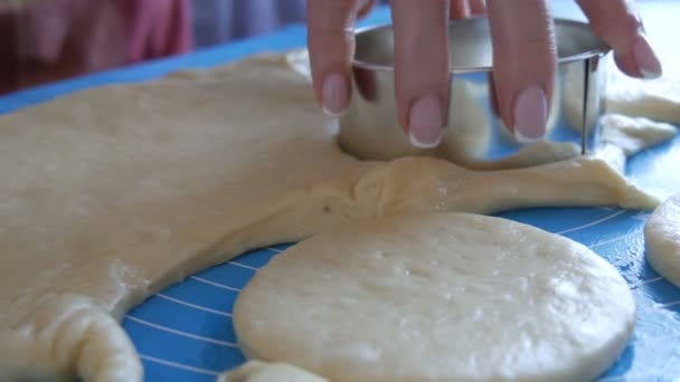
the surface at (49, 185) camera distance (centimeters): 37.6
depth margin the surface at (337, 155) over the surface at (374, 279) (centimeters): 7.8
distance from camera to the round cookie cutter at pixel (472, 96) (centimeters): 35.7
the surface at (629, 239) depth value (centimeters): 34.3
